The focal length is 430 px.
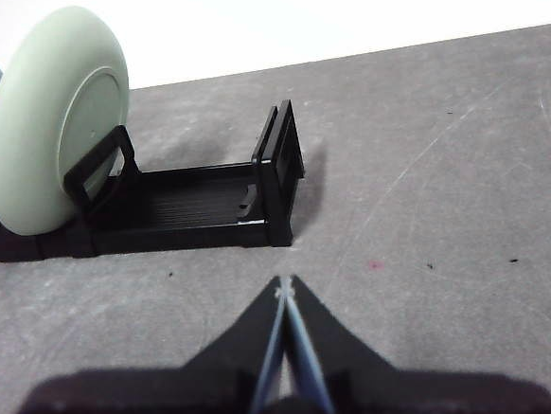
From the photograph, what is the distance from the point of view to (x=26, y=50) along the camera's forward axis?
11.28 inches

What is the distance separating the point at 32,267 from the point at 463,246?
0.363 metres

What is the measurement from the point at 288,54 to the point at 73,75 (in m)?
0.504

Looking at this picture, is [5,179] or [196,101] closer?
[5,179]

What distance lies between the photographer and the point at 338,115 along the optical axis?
0.537 m

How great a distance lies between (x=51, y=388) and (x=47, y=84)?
295 mm

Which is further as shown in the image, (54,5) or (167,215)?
(54,5)

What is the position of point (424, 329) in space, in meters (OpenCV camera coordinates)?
(0.089, 0.073, 0.253)

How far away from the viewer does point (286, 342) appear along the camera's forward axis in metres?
0.114

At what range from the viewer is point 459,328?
0.249 m

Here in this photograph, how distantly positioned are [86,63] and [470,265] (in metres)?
0.316

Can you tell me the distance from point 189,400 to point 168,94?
75.6 centimetres

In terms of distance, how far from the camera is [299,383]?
0.098 metres

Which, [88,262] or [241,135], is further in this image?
[241,135]

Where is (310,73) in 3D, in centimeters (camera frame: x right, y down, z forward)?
(5.7, -22.0, 69.9)

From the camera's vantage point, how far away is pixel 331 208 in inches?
14.68

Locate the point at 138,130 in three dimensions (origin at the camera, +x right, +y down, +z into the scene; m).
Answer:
(-0.201, -0.113, 0.634)

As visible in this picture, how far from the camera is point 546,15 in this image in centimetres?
65.8

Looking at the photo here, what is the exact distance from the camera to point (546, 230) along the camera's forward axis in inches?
11.72

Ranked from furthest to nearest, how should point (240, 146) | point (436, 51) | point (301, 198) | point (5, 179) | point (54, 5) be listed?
1. point (54, 5)
2. point (436, 51)
3. point (240, 146)
4. point (301, 198)
5. point (5, 179)

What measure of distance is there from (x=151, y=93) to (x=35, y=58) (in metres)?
0.508

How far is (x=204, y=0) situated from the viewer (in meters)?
0.729

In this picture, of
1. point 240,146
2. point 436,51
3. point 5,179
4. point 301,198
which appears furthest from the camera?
point 436,51
